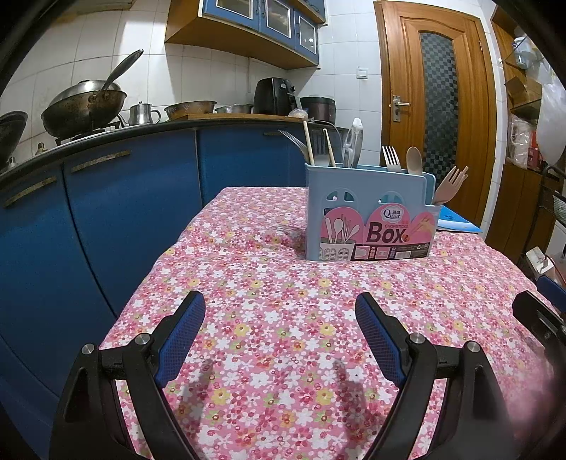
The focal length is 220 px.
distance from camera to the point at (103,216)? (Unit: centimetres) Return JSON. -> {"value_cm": 37.6}
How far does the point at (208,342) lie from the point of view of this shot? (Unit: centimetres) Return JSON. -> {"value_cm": 15.3}
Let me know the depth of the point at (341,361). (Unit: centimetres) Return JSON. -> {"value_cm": 13.7}
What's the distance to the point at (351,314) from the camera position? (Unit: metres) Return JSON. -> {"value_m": 0.180}
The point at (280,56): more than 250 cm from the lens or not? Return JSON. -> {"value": false}
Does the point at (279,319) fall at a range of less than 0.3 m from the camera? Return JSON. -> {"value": true}
